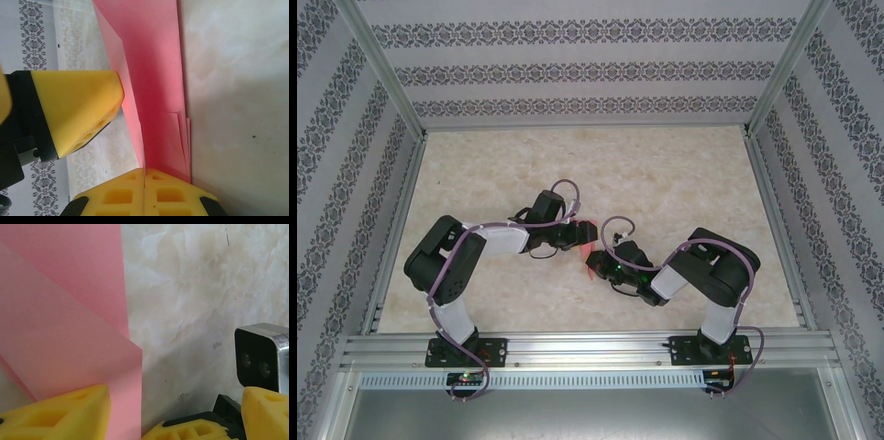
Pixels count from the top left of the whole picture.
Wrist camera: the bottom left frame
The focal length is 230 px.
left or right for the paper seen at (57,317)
left
